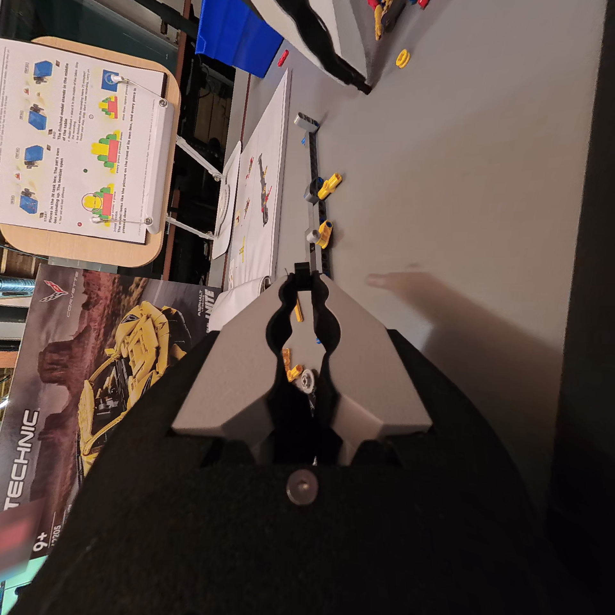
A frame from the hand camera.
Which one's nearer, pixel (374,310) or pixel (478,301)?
Pixel (478,301)

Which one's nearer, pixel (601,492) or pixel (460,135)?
Pixel (601,492)

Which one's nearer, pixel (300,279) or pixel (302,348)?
Pixel (300,279)

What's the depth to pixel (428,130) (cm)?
13.6 centimetres

